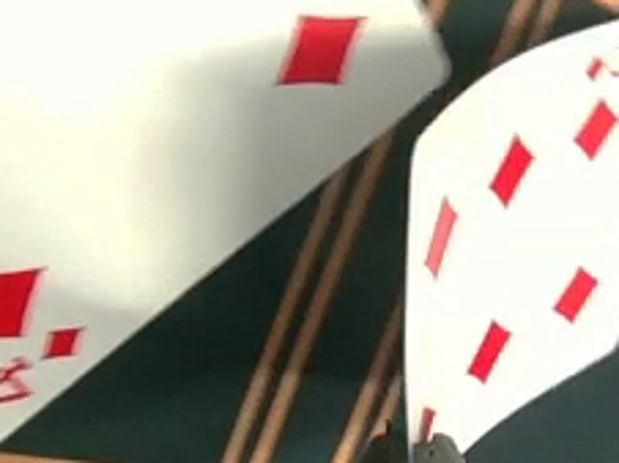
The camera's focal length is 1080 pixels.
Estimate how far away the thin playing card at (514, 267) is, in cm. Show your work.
Real span ≈ 6.3 cm
Opposite edges: (496, 424), (540, 49)
Apparent span = √((540 − 496)² + (424 − 49)²) = 378 px
Distance = focal length × real span ÷ apparent span = 1080 × 6.3 ÷ 378 = 18.0 cm
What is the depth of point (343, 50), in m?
0.151
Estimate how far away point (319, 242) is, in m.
0.162
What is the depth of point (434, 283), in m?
0.157
